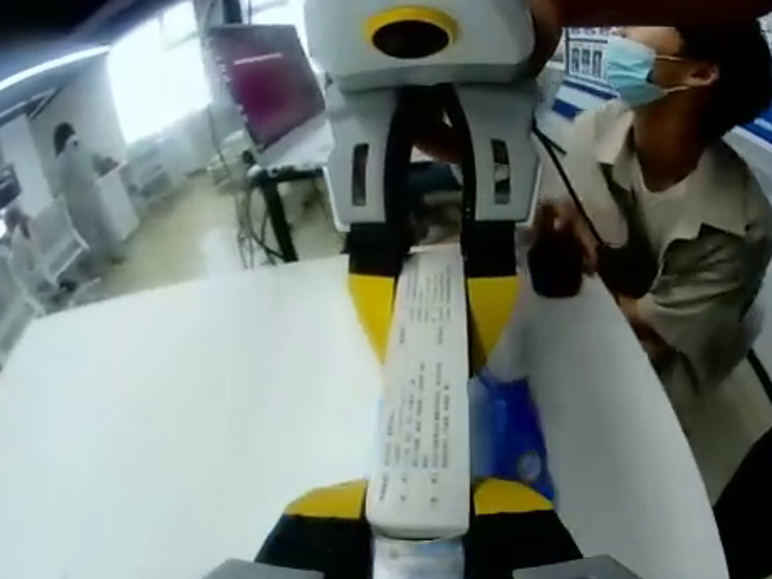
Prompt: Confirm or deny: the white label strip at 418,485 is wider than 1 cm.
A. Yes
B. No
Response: A.

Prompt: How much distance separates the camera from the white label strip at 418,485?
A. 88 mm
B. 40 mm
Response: A.

